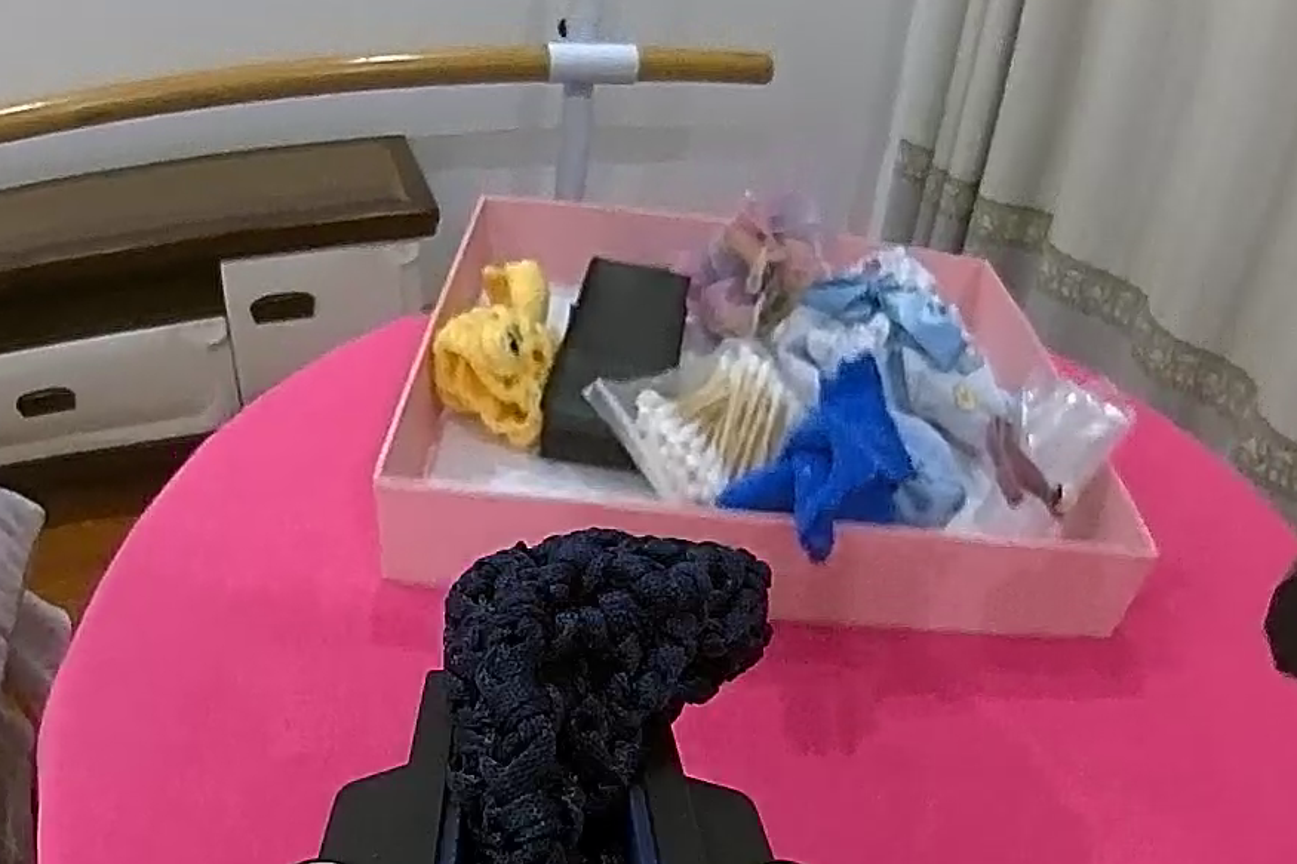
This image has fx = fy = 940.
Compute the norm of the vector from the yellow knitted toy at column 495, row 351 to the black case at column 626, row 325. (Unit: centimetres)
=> In the real scene, the yellow knitted toy at column 495, row 351 and the black case at column 626, row 325 are separated by 8.0cm, point to point.
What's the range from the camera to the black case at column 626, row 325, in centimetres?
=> Looking through the camera, the black case at column 626, row 325 is about 46.2cm away.
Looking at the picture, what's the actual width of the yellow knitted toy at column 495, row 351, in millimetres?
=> The breadth of the yellow knitted toy at column 495, row 351 is about 55mm.
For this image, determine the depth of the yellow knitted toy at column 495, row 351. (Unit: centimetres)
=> The depth of the yellow knitted toy at column 495, row 351 is 41.7cm.
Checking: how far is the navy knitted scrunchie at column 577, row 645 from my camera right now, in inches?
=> The depth of the navy knitted scrunchie at column 577, row 645 is 4.2in.
